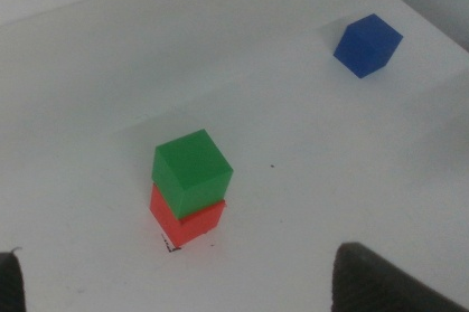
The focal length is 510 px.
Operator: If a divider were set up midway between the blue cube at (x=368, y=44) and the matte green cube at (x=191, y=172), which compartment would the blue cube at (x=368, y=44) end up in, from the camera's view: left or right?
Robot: right
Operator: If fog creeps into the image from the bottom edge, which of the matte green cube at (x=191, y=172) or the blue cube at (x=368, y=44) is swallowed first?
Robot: the matte green cube
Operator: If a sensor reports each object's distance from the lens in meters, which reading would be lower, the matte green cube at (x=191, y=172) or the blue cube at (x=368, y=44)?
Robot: the matte green cube
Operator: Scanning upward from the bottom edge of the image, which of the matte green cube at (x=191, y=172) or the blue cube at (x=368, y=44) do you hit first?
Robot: the matte green cube
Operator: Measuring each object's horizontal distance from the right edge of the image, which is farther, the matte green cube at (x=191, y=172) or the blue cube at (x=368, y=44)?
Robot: the matte green cube
